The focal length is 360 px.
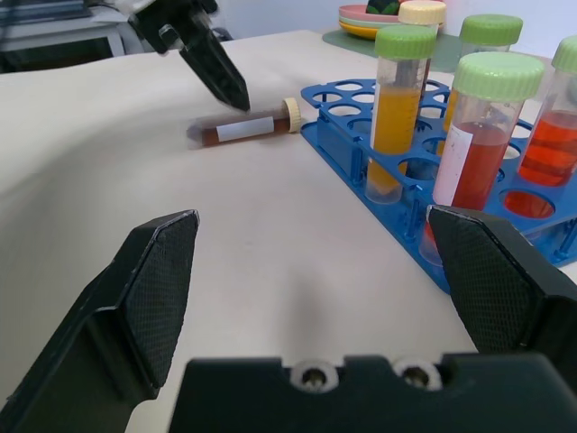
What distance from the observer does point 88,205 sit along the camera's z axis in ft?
0.899

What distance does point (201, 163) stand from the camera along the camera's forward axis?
1.045 ft

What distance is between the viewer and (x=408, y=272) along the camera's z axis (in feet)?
0.685

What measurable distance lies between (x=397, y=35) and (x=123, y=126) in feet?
0.994

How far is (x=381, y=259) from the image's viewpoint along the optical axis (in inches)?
8.59

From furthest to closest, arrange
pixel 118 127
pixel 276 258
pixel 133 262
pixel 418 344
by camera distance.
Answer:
pixel 118 127
pixel 276 258
pixel 418 344
pixel 133 262

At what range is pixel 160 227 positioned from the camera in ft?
0.257

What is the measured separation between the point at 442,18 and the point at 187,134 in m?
0.236

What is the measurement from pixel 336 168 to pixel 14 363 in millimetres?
241

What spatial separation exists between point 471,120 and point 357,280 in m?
0.102

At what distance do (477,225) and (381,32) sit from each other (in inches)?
6.48

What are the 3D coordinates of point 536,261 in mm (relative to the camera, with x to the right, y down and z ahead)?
(47, 8, 66)

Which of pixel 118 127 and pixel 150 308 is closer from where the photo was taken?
pixel 150 308

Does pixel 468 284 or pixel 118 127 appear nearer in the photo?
pixel 468 284

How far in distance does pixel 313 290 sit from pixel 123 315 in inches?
5.88

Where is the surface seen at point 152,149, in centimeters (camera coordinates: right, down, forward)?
(-12.7, -6.5, 34.3)

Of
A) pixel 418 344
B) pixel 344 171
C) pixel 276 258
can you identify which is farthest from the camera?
pixel 344 171

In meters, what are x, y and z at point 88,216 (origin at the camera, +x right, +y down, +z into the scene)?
(-0.145, 0.000, 0.263)

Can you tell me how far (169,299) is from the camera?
7.9cm

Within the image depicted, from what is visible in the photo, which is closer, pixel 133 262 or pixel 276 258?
pixel 133 262

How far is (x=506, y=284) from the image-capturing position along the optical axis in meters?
0.068

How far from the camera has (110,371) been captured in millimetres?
62

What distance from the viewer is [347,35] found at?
0.691 metres
